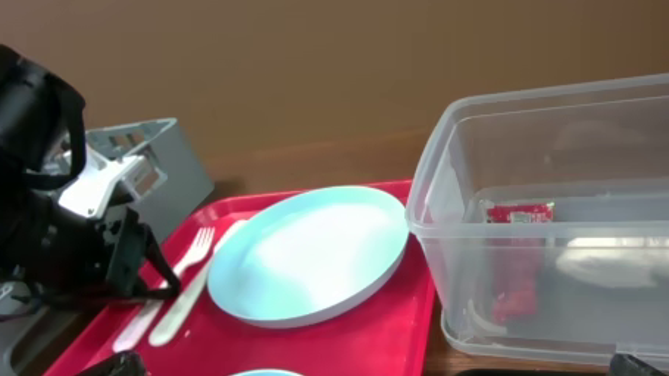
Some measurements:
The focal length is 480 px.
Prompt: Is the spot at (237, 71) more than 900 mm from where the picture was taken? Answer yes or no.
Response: no

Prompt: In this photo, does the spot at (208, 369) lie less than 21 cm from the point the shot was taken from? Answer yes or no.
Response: no

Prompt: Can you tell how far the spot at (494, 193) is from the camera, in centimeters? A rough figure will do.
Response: 41 cm

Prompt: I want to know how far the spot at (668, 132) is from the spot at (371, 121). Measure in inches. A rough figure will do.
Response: 14 in

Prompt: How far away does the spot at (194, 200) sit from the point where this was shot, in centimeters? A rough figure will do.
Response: 60 cm

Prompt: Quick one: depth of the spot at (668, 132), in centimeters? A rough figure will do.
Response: 34 cm

